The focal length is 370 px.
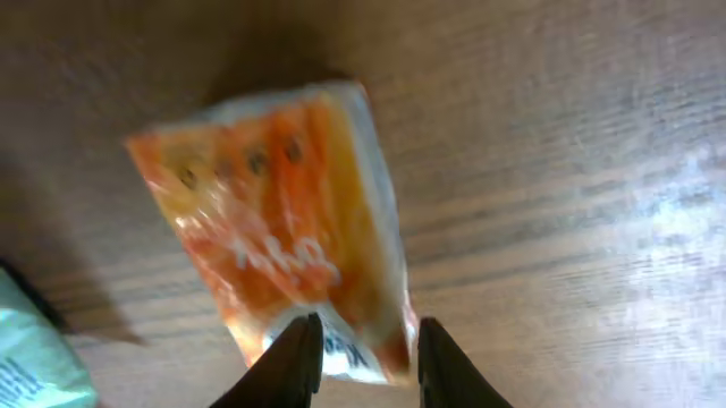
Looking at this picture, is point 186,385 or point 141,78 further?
point 186,385

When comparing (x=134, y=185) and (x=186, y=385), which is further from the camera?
(x=186, y=385)

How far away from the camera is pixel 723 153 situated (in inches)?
3.14

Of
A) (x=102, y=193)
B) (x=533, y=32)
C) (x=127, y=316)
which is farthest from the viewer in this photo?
(x=127, y=316)

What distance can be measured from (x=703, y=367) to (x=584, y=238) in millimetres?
56

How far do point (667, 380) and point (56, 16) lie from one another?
0.20 m

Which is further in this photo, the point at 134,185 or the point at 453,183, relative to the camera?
the point at 134,185

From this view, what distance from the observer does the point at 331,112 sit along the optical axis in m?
0.08

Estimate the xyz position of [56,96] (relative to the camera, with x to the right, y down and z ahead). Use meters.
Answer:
(-0.090, -0.031, 0.108)

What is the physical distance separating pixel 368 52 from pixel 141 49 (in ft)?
0.20

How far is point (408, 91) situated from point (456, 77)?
1.1cm

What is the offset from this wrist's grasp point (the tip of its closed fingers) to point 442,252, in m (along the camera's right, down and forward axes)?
(0.024, -0.021, 0.010)

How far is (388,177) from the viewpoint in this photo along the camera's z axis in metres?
0.10

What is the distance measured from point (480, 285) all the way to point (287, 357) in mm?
61

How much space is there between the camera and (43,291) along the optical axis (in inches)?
5.95

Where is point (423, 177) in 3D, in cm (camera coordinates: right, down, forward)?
(1.7, -0.7, 9.6)

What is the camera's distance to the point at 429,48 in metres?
0.08

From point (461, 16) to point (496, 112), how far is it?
23 mm

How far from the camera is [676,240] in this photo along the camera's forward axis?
9.0cm

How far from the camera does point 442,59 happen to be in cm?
8.3

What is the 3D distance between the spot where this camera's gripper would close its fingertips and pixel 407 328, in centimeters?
1.8

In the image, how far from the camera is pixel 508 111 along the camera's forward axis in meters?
0.09

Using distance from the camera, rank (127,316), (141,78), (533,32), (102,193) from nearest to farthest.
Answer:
(533,32), (141,78), (102,193), (127,316)

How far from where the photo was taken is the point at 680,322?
0.10m

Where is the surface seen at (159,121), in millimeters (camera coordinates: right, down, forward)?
(-57, -23, 104)

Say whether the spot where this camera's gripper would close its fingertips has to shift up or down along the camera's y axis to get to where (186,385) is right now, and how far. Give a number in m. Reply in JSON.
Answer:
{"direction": "down", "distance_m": 0.046}

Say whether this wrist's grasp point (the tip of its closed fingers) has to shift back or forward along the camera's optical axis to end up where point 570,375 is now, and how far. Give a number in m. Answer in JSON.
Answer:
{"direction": "forward", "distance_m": 0.021}
